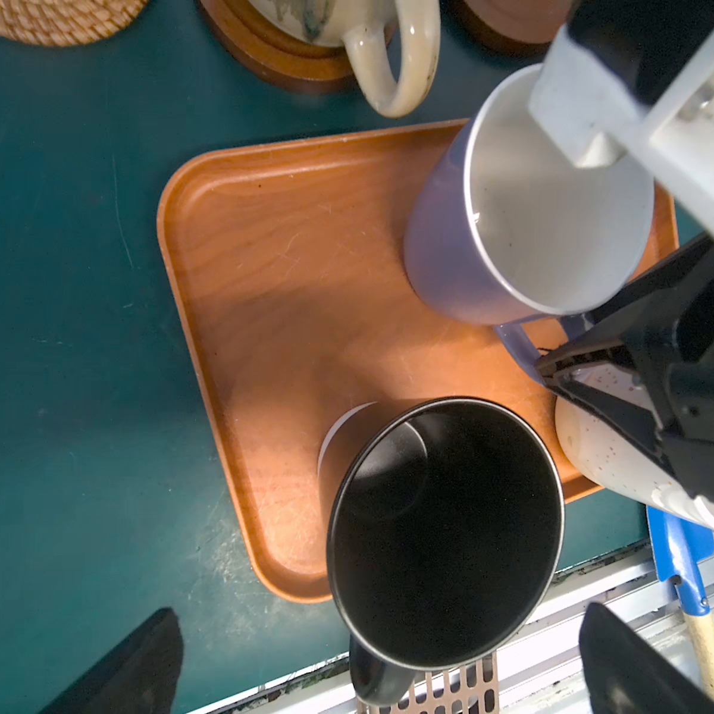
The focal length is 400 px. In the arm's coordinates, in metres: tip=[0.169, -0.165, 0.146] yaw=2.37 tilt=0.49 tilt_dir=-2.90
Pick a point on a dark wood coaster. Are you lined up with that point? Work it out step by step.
Dark wood coaster: pixel (278, 62)
Spot straight below the gripper: (317, 452)
Error right in the picture ≈ -0.019 m
Error up in the picture ≈ 0.184 m
Picture right, in the arm's axes = (cos(yaw), sin(yaw)) = (cos(2.37), sin(2.37)) = (-0.717, 0.697)
Picture up, in the arm's axes = (-sin(yaw), cos(yaw)) = (-0.697, -0.717)
Move = error right × picture right + error up × picture up = -0.019 × (-0.717, 0.697) + 0.184 × (-0.697, -0.717) = (-0.115, -0.145) m
Target = tip + move = (0.169, -0.165) + (-0.115, -0.145) = (0.054, -0.310) m
Length of the move = √((-0.115)² + (-0.145)²) = 0.185 m
Lined up (within 0.02 m)? 0.185 ≥ 0.02, so no
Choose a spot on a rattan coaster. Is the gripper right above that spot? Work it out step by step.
Rattan coaster: pixel (44, 22)
Spot straight below the gripper: (317, 452)
Error right in the picture ≈ -0.117 m
Error up in the picture ≈ 0.189 m
Picture right, in the arm's axes = (cos(yaw), sin(yaw)) = (cos(2.37), sin(2.37)) = (-0.717, 0.697)
Picture up, in the arm's axes = (-sin(yaw), cos(yaw)) = (-0.697, -0.717)
Move = error right × picture right + error up × picture up = -0.117 × (-0.717, 0.697) + 0.189 × (-0.697, -0.717) = (-0.048, -0.217) m
Target = tip + move = (0.169, -0.165) + (-0.048, -0.217) = (0.121, -0.382) m
Length of the move = √((-0.048)² + (-0.217)²) = 0.222 m
Lined up (within 0.02 m)? 0.222 ≥ 0.02, so no
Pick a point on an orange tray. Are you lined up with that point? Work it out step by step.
Orange tray: pixel (284, 278)
Spot straight below the gripper: (317, 452)
Error right in the picture ≈ -0.016 m
Error up in the picture ≈ 0.089 m
Picture right, in the arm's axes = (cos(yaw), sin(yaw)) = (cos(2.37), sin(2.37)) = (-0.717, 0.697)
Picture up, in the arm's axes = (-sin(yaw), cos(yaw)) = (-0.697, -0.717)
Move = error right × picture right + error up × picture up = -0.016 × (-0.717, 0.697) + 0.089 × (-0.697, -0.717) = (-0.051, -0.075) m
Target = tip + move = (0.169, -0.165) + (-0.051, -0.075) = (0.118, -0.240) m
Length of the move = √((-0.051)² + (-0.075)²) = 0.091 m
Lined up (within 0.02 m)? 0.091 ≥ 0.02, so no
